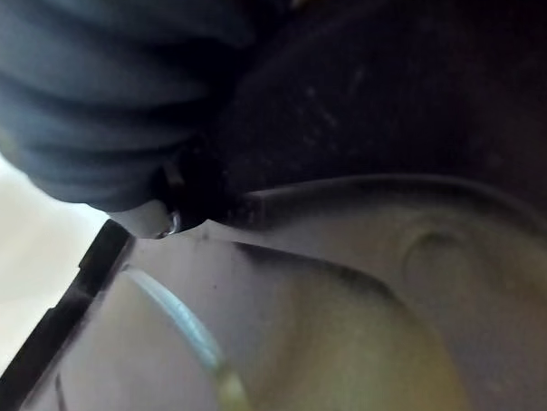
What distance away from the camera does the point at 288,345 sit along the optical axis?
3.58 inches

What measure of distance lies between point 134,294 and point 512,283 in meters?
0.153

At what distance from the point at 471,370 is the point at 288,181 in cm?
7.3

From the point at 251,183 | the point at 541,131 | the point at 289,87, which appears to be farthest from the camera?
the point at 251,183

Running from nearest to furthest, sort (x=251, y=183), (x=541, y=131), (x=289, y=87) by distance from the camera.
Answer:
(x=541, y=131) < (x=289, y=87) < (x=251, y=183)

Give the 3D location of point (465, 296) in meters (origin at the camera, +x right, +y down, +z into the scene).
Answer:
(0.049, 0.023, 0.075)

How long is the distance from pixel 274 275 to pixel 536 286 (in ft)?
0.229

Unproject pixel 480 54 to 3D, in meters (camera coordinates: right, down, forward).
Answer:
(0.050, -0.037, 0.073)

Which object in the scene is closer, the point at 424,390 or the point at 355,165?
the point at 424,390

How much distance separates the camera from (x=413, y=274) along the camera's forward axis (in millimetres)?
82

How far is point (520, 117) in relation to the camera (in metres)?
0.070

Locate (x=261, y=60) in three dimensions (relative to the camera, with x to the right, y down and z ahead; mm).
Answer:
(-3, -40, 81)

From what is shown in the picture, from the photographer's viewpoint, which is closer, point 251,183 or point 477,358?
point 477,358

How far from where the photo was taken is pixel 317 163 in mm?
99

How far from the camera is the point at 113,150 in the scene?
7.4 centimetres

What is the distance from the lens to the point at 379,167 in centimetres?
9.2

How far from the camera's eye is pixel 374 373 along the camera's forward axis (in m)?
0.077

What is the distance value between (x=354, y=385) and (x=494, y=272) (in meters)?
0.047

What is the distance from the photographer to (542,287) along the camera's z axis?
0.066 metres

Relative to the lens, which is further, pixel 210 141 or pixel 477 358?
pixel 210 141

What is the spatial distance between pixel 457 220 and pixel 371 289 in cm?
3.0

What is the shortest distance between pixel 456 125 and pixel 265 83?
2.10 inches

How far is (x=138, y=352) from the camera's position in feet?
0.422
